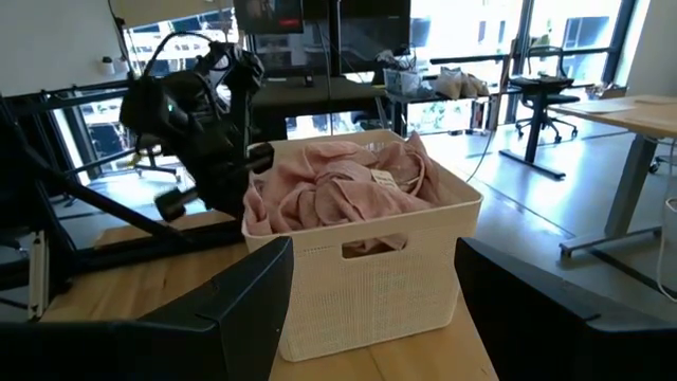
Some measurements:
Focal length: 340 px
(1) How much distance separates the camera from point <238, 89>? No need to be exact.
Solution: Somewhere near 27 in.
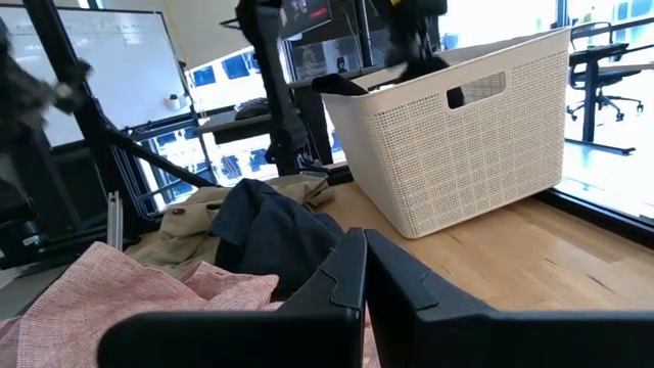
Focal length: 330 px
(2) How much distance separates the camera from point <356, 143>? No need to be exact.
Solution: Somewhere near 19 in.
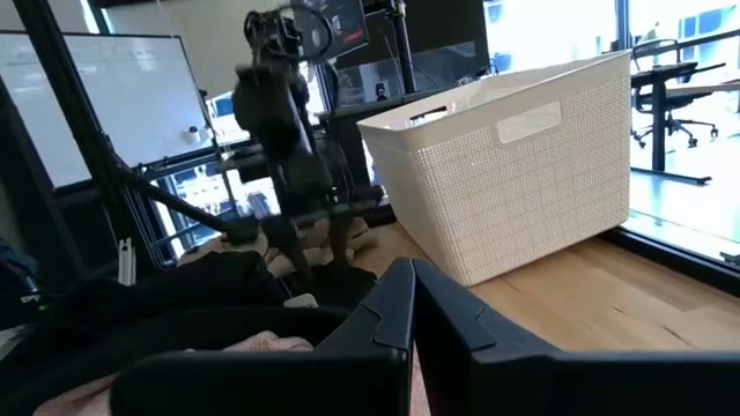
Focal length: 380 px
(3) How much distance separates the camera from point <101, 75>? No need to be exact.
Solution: Somewhere near 112 in.
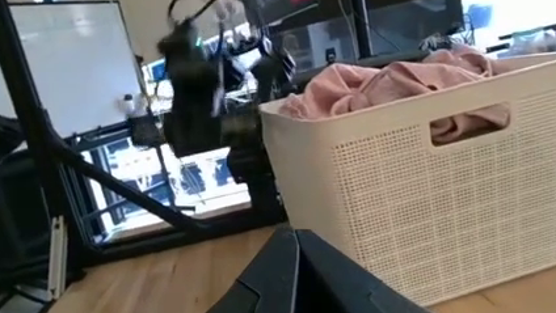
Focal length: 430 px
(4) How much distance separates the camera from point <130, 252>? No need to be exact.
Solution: Somewhere near 31 in.
